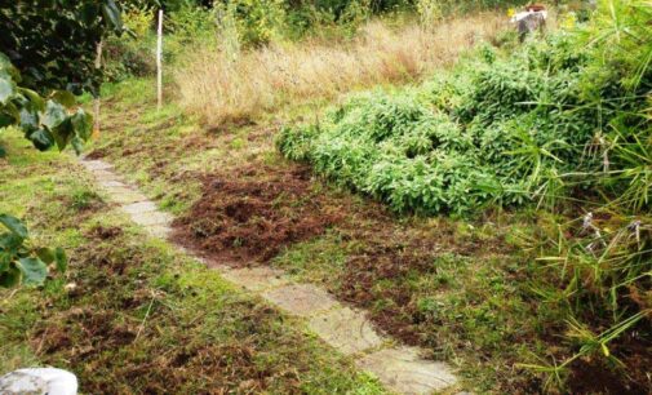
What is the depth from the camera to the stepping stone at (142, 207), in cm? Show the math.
Opposite edges: (122, 209), (155, 204)
Actual span across the line of sight ~ 29.3 cm
Span in the image = sqrt((155 - 122)**2 + (209 - 204)**2) = 33 px
Focal length ~ 570 px
Distance = focal length * actual span / span in the image = 570 * 29.3 / 33 = 506.1 cm
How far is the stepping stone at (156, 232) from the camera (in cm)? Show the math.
Opposite edges: (144, 227), (168, 236)
Actual span across the line of sight ~ 19.8 cm
Span in the image = sqrt((168 - 144)**2 + (236 - 227)**2) = 26 px
Distance = focal length * actual span / span in the image = 570 * 19.8 / 26 = 434.1 cm
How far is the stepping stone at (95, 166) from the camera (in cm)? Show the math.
Opposite edges: (83, 165), (111, 165)
Actual span across the line of sight ~ 33.5 cm
Span in the image = 111 - 83 = 28 px
Distance = focal length * actual span / span in the image = 570 * 33.5 / 28 = 682.0 cm
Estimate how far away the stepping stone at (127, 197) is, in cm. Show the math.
Opposite edges: (110, 198), (147, 198)
Actual span across the line of sight ~ 34.5 cm
Span in the image = 147 - 110 = 37 px
Distance = focal length * actual span / span in the image = 570 * 34.5 / 37 = 531.5 cm
